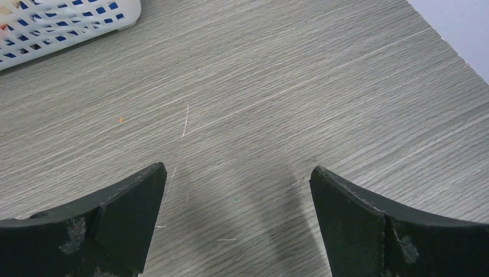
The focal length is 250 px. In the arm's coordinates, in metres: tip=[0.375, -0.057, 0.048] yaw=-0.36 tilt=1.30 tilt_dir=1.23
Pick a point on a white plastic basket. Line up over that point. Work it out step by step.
White plastic basket: pixel (48, 25)
Spot straight below the gripper: (239, 186)
Offset right in the image ≈ -0.147 m
Offset up in the image ≈ 0.117 m
Image right, in the arm's axes = (cos(yaw), sin(yaw)) = (cos(-0.36), sin(-0.36)) = (0.936, -0.352)
Image up, in the arm's axes = (-sin(yaw), cos(yaw)) = (0.352, 0.936)
Move = offset right * image right + offset up * image up = -0.147 * (0.936, -0.352) + 0.117 * (0.352, 0.936) = (-0.096, 0.161) m
Goal = tip + move = (0.375, -0.057) + (-0.096, 0.161) = (0.279, 0.104) m
Distance to move = sqrt((-0.096)^2 + 0.161^2) = 0.187 m
Lined up to begin with (within 0.02 m)? 0.187 >= 0.02, so no
